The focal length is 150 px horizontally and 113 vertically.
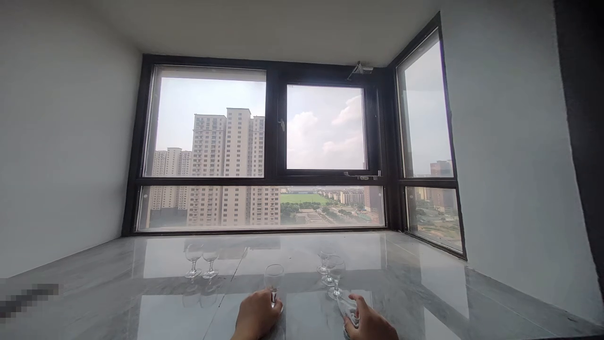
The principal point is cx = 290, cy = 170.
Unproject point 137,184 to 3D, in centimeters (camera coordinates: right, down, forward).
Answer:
(-105.6, 12.8, 101.0)

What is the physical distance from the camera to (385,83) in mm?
1056

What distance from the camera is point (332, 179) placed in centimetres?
106.9

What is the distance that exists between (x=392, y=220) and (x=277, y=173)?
920mm

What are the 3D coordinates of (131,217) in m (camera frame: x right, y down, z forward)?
(-1.077, 0.424, 0.994)

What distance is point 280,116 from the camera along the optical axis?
1054mm

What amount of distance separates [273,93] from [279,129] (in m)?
0.319

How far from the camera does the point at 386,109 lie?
41.96 inches

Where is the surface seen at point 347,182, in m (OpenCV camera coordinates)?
(0.419, 0.115, 1.060)

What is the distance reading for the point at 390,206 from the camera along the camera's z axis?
3.438 ft

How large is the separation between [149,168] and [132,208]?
1.199 ft

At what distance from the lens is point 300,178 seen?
104.8 cm

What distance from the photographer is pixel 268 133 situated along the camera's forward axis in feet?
3.291

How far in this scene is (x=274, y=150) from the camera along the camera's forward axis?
3.309ft

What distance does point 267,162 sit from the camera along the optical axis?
38.98 inches

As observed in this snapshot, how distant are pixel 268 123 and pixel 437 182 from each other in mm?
1287
